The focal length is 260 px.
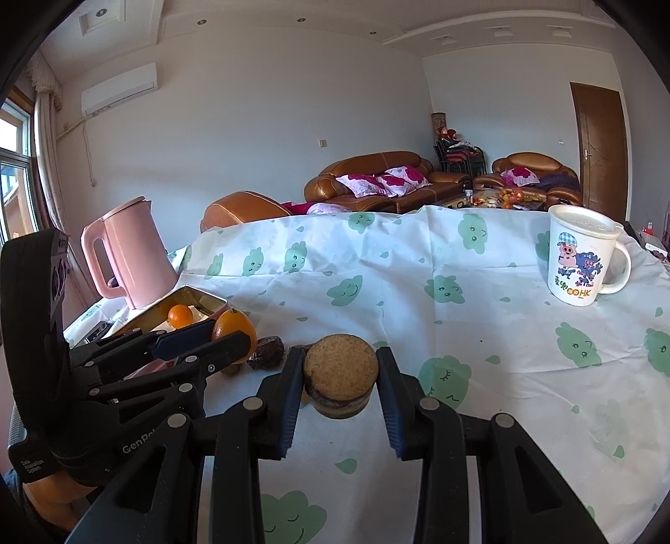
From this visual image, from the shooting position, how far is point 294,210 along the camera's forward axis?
1558mm

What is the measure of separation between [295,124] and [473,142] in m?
2.969

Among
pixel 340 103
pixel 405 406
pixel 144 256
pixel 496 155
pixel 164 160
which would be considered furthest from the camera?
pixel 496 155

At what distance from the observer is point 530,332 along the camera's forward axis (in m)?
0.195

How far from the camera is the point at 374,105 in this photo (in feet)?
9.667

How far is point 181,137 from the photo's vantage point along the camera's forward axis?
5.891 ft

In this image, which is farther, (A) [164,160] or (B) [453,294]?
(A) [164,160]

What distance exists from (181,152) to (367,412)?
2.649 meters

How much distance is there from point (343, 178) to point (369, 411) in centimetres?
266.7

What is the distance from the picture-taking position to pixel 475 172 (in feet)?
10.800

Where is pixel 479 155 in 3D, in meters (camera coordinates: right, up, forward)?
(2.251, 2.120, 3.244)

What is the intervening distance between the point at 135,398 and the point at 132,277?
471mm

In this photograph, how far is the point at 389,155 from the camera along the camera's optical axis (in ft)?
10.052

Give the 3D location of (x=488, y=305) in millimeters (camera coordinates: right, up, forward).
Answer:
(163, -18, 244)

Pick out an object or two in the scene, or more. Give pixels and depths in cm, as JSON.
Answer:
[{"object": "round cake", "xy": [340, 379], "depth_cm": 10.9}, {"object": "tabletop", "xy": [482, 335], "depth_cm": 20.9}]

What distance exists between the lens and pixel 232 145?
2.136 meters

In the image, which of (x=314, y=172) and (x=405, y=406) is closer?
(x=405, y=406)

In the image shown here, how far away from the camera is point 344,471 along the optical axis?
133 mm
